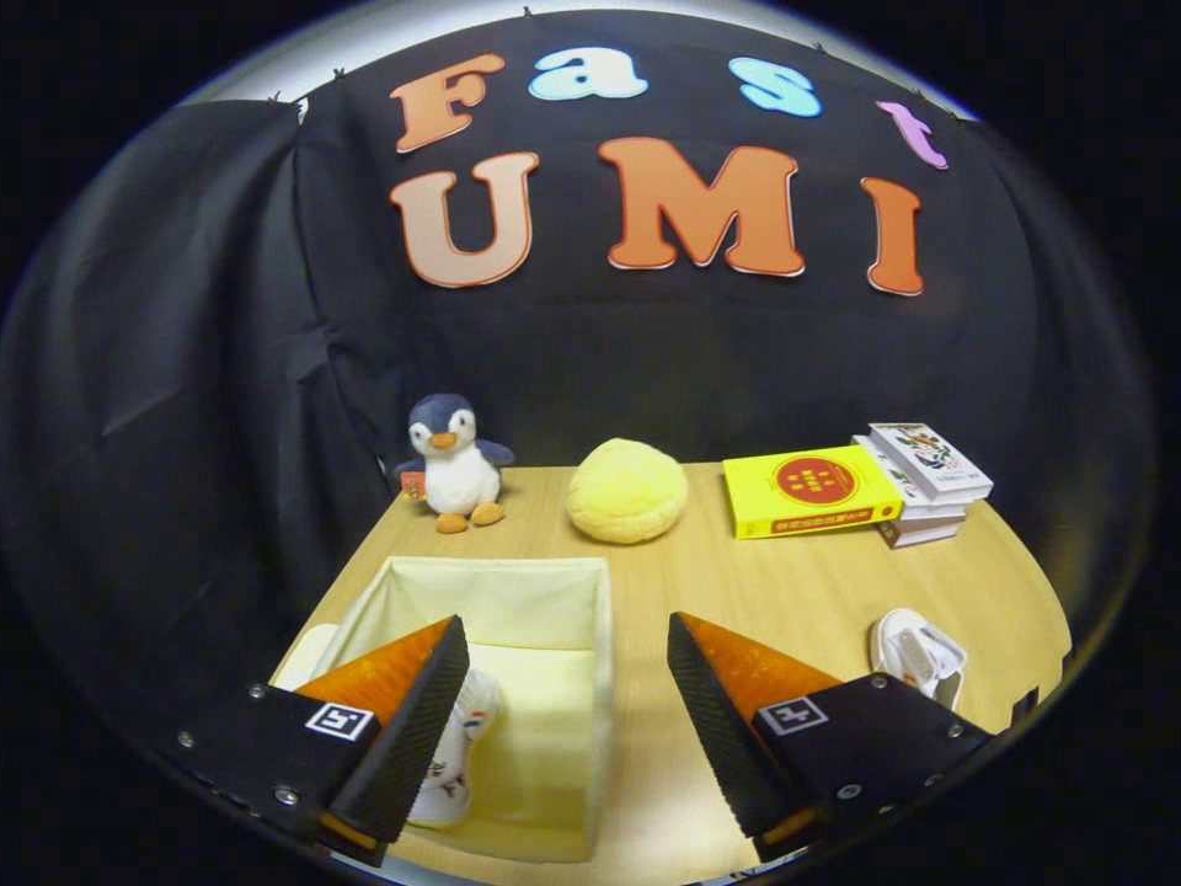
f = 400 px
Prompt: Is the breadth of the yellow lumpy ball smaller than 7 cm? Answer yes or no.
Response: No.

Prompt: Measure the plush penguin at [461, 459] to the yellow lumpy ball at [626, 484], straight line. [cm]
Response: About 24.6 cm.

Prompt: how far apart the yellow book at [812, 490] and the storage box at [533, 604]
[cm]
Response: About 46.0 cm.

Prompt: the depth at the storage box at [533, 604]? [cm]
Response: About 33.0 cm.

Prompt: Tell me the distance between the camera and the yellow book. [cm]
Response: About 53.2 cm.

